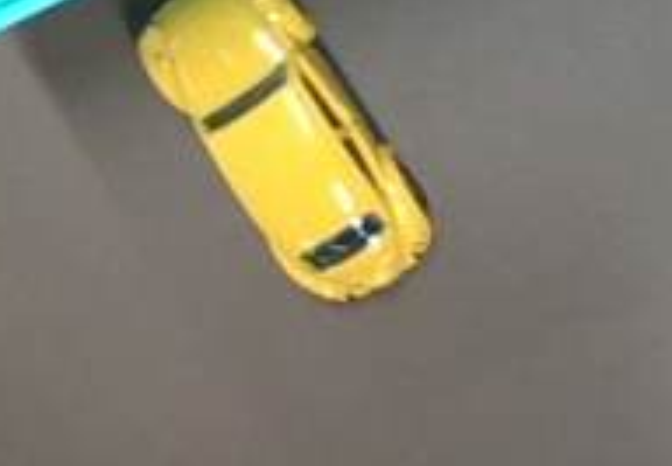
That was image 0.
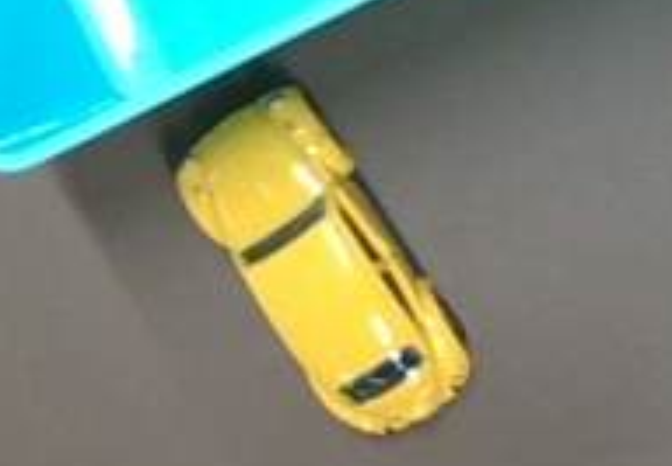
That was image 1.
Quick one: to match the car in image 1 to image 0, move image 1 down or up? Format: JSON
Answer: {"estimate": "up"}
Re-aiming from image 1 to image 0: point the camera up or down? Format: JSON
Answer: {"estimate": "down"}
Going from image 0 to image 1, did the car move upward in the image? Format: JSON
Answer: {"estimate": "no"}
